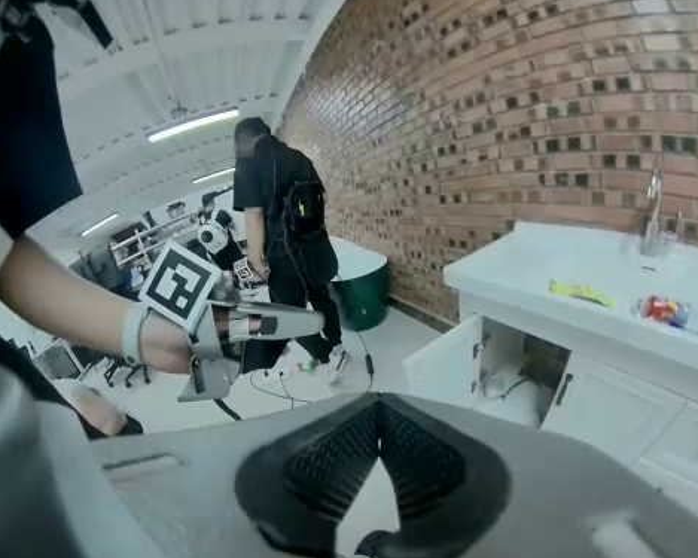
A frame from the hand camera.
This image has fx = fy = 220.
Along the viewing direction, how far away is the dark handle at (563, 390)? -> about 37.3 cm
Along the viewing direction, how far away is the spot at pixel (267, 350)? -> about 27.1 cm
From this vantage point, how far off is the spot at pixel (194, 380)? -> about 21.1 cm
what is distance between the spot at pixel (386, 130) and the dark handle at (563, 390) -> about 149.7 cm
Find the depth of the spot at pixel (441, 265). -> about 127.8 cm
is the spot at pixel (490, 429) closer than 5.1 cm to the camera
Reply YES or NO. -> NO
